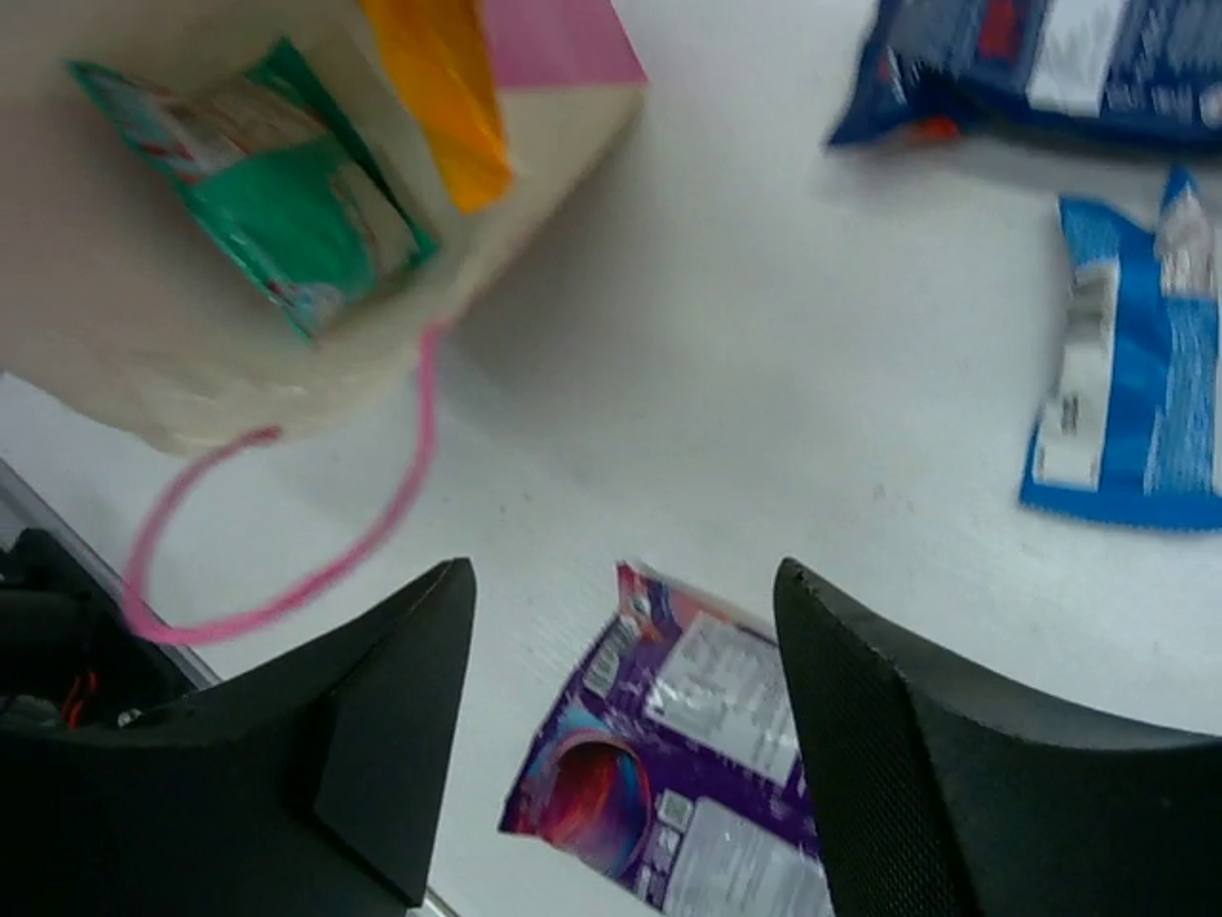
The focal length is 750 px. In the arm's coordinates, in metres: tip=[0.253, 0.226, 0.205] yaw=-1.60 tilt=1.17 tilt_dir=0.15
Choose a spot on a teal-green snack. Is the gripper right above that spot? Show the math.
Teal-green snack: at (287, 190)
Going straight down, the gripper lands at: (800, 617)
Offset right in the image ≈ -0.194 m
Offset up in the image ≈ 0.184 m
Image right, in the arm's axes = (cos(yaw), sin(yaw)) = (cos(-1.60), sin(-1.60)) = (-0.029, -1.000)
Image up, in the arm's axes = (-sin(yaw), cos(yaw)) = (1.000, -0.029)
Move = offset right · image right + offset up · image up = -0.194 · (-0.029, -1.000) + 0.184 · (1.000, -0.029) = (0.190, 0.189) m
New position = tip + move = (0.253, 0.226) + (0.190, 0.189) = (0.443, 0.415) m
Distance to move = √(0.190² + 0.189²) = 0.268 m
Lined up (within 0.02 m)? 0.268 ≥ 0.02, so no
